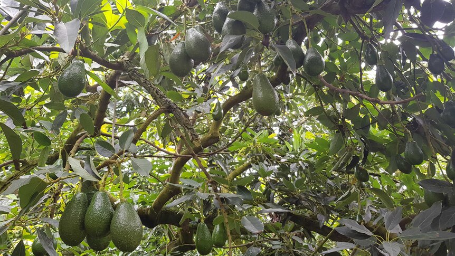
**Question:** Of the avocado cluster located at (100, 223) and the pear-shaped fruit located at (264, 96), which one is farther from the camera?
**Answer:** The pear-shaped fruit is further away.

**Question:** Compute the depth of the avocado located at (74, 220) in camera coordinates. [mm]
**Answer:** About 912 millimeters from the camera.

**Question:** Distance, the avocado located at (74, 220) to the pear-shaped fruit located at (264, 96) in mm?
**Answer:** I'd say 534 millimeters.

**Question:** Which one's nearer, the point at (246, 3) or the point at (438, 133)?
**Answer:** Looks like the point at (246, 3).

